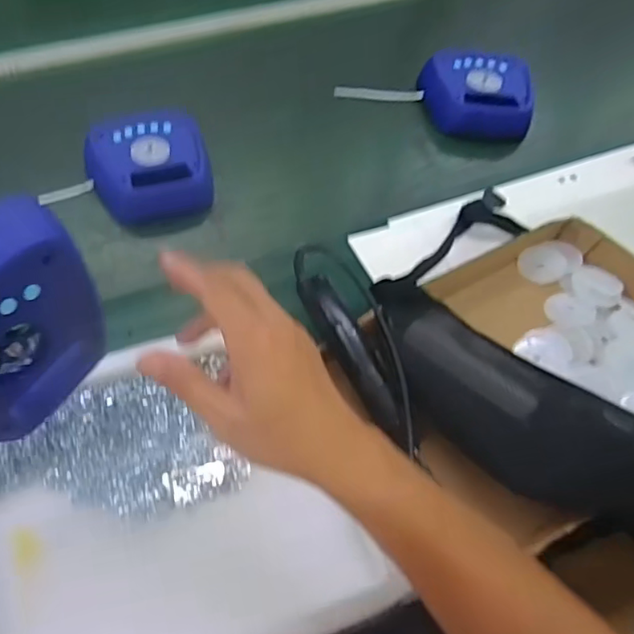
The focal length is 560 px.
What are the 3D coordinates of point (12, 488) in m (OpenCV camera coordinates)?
(-0.270, 0.152, 0.448)

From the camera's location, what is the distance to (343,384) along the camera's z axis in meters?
0.586

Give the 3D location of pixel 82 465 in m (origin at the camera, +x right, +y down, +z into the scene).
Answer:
(-0.217, 0.137, 0.478)

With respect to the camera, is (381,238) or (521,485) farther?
(381,238)

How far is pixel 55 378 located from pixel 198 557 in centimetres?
19.6

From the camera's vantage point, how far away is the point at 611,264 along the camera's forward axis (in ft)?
2.459

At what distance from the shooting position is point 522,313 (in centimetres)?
70.7

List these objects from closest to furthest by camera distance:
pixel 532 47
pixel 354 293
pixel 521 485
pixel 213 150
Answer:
pixel 521 485
pixel 354 293
pixel 213 150
pixel 532 47

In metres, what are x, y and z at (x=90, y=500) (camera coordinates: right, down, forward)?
(-0.204, 0.165, 0.466)

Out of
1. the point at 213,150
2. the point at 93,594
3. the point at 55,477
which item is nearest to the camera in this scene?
the point at 93,594

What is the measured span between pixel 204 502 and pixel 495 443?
0.922 ft

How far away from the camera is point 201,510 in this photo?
0.481m

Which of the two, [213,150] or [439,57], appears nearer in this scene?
[213,150]

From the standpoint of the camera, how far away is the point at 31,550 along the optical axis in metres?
0.427

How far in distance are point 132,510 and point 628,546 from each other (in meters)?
0.800

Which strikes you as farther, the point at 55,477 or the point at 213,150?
the point at 213,150

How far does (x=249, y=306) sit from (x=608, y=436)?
0.386 m

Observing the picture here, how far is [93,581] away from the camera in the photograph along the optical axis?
1.410 ft

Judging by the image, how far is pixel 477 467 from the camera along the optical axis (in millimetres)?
570

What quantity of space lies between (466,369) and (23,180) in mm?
659

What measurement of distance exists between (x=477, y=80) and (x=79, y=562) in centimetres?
85.8

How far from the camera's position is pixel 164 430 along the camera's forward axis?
0.507 m

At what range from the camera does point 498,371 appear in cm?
60.1
